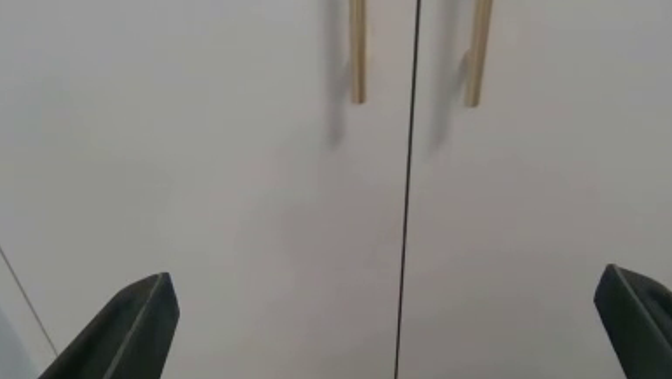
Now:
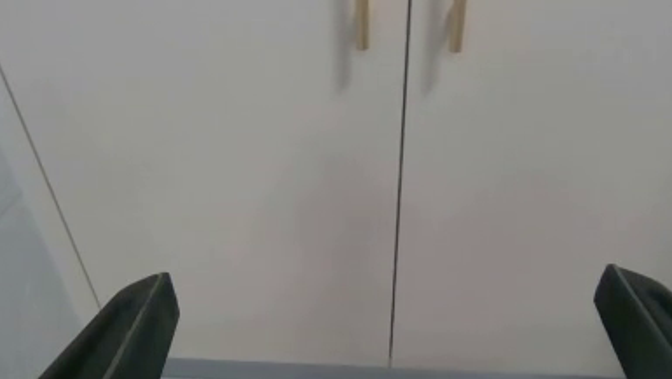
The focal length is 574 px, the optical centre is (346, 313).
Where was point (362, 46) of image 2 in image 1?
[358, 99]
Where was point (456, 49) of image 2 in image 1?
[472, 104]
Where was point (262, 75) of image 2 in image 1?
[238, 129]
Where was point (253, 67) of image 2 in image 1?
[227, 119]
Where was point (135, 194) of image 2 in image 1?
[95, 259]
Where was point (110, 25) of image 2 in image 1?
[52, 72]
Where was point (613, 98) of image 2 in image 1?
[660, 154]
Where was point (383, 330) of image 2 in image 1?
out of view
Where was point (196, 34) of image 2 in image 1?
[156, 82]
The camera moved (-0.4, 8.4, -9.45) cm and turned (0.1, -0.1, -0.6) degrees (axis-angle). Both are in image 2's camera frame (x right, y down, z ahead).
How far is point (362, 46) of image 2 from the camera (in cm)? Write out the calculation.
Same point in image 1: (358, 99)
Lens distortion: small
Corrected for the turn = (358, 99) rotated by (-0.1, 0.1, 0.6) degrees = (361, 100)
Parallax in y = 100 - 46 = 54 px
Pixels from centre = 100 - 313 = -213 px
Depth = (focal length * move down - pixels from centre * move ahead) / parallax = (574 * 8.4 - (-213) * (-9.45)) / 54 = (4821.6 - 2012.85) / 54 = 2808.75 / 54 = 52.0 cm
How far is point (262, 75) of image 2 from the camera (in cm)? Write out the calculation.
Same point in image 1: (238, 129)
Lens distortion: small
Corrected for the turn = (238, 129) rotated by (-0.1, 0.1, 0.6) degrees = (241, 129)
Parallax in y = 129 - 75 = 54 px
Pixels from centre = 129 - 313 = -184 px
Depth = (focal length * move down - pixels from centre * move ahead) / parallax = (574 * 8.4 - (-184) * (-9.45)) / 54 = (4821.6 - 1738.8) / 54 = 3082.8 / 54 = 57.1 cm
